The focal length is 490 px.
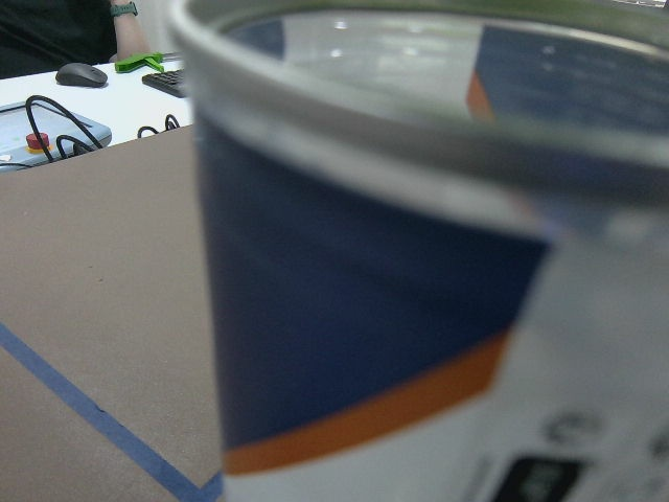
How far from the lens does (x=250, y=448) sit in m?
0.16

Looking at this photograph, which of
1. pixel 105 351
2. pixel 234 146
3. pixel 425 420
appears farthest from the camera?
pixel 105 351

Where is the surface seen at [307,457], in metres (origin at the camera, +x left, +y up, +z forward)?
(0.007, -0.056, 0.133)

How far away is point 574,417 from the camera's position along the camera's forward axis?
111mm

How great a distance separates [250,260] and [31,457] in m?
0.18

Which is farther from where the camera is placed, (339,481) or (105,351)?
(105,351)

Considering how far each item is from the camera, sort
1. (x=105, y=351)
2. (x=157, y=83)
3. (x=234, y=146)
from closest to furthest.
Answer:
(x=234, y=146) < (x=105, y=351) < (x=157, y=83)

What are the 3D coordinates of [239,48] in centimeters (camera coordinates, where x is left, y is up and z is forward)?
(3.9, 8.3, 19.8)

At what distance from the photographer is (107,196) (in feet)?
1.55

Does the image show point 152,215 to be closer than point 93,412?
No

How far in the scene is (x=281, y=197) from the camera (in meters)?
0.15

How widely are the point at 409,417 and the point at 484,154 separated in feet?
0.25

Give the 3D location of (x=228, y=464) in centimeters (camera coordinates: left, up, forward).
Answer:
(5.3, -10.6, 24.3)

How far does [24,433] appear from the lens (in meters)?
0.26

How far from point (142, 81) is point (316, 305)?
116.2 cm

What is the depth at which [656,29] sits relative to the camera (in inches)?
7.94

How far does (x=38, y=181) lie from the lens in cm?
48.1

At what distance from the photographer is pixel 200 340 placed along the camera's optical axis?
32.5 cm

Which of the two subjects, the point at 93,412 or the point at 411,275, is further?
the point at 93,412

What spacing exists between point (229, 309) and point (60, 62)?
1401mm

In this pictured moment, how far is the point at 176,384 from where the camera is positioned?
292mm

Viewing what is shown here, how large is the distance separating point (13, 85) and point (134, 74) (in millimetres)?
259

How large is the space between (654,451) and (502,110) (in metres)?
0.15
